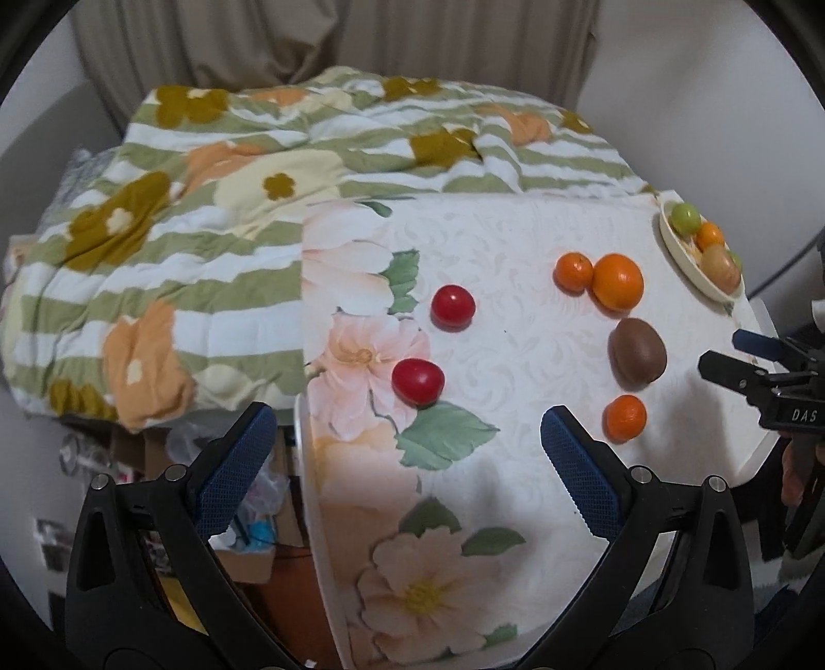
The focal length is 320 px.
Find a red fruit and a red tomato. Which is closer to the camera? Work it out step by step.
Red fruit: at (416, 378), depth ≈ 19.8 cm
Red tomato: at (454, 305), depth ≈ 22.7 cm
Comparison: 19.8 < 22.7
Answer: red fruit
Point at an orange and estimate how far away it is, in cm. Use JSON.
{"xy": [617, 278], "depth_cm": 24.1}
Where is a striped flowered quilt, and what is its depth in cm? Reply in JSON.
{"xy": [155, 305], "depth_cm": 42.5}
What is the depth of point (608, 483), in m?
0.061
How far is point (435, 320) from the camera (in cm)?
24.7
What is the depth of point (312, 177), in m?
0.585
